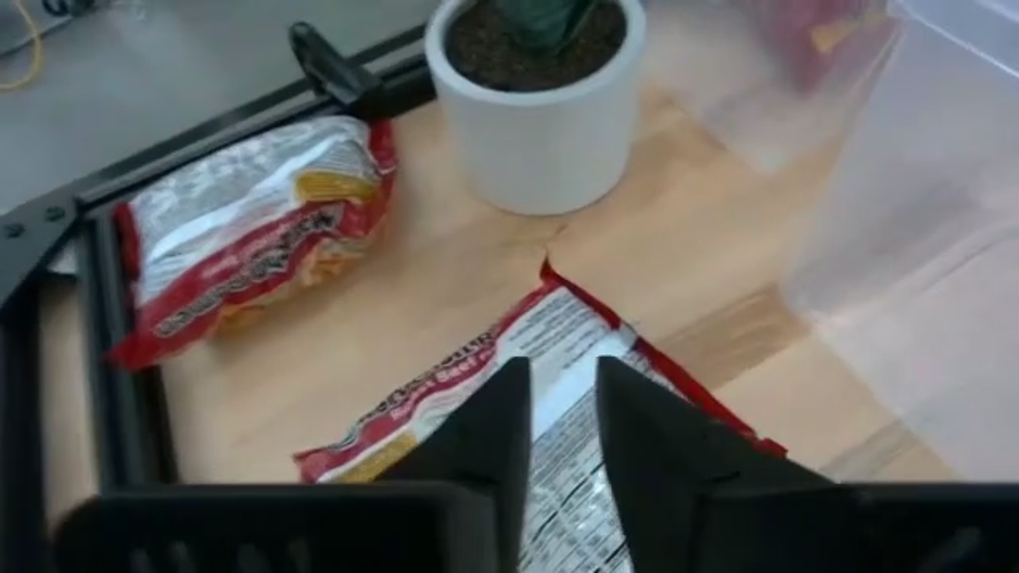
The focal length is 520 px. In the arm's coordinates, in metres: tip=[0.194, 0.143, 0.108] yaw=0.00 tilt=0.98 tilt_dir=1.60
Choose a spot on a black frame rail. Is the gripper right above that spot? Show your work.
Black frame rail: pixel (58, 222)
Going straight down, the gripper lands at: (553, 518)
Error right in the image ~ -0.272 m
Error up in the image ~ 0.150 m
Image right, in the arm's axes = (cos(yaw), sin(yaw)) = (cos(0.00), sin(0.00)) = (1.000, 0.000)
Image up, in the arm's axes = (-sin(yaw), cos(yaw)) = (0.000, 1.000)
Move = error right * image right + error up * image up = -0.272 * (1.000, 0.000) + 0.150 * (0.000, 1.000) = (-0.272, 0.150) m
Target = tip + move = (0.194, 0.143) + (-0.272, 0.150) = (-0.078, 0.293) m
Length of the move = sqrt((-0.272)**2 + 0.150**2) = 0.311 m
Lined up (within 0.02 m)? 0.311 >= 0.02, so no
